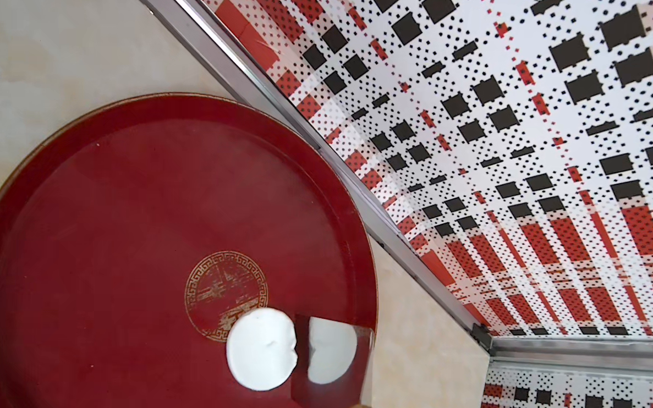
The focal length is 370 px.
Point (147, 253) or point (399, 173): which one is farther away from the camera? Answer: Point (399, 173)
depth of point (473, 336) Answer: 21.7 in
Length of the straight line joining point (473, 336) and point (385, 273)? Answer: 9.1 in
What's the camera depth reading for point (642, 210)? Answer: 12.7 in
Tell me if point (590, 252) is beyond 10 in from the camera. Yes or no? Answer: Yes
Tell me how far it is between point (399, 173) and point (147, 253). Answer: 11.2 in
Which is at less depth: point (385, 273) or point (481, 89)? Answer: Point (481, 89)
